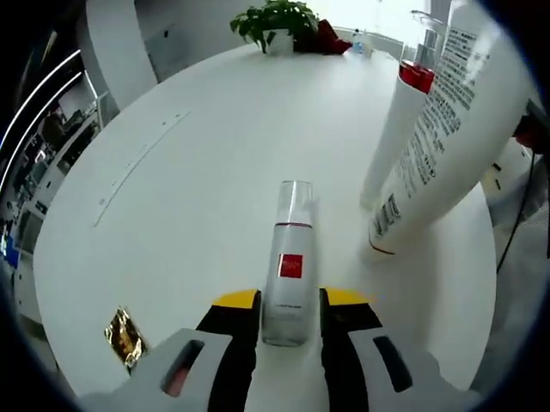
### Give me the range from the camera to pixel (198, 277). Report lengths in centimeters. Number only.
13.7

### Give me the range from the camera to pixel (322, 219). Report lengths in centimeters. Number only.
15.9

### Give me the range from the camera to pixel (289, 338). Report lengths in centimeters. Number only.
8.6

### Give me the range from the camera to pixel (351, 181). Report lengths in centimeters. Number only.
18.0

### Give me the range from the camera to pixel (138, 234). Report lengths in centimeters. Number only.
16.3

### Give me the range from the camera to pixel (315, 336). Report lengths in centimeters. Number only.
10.6

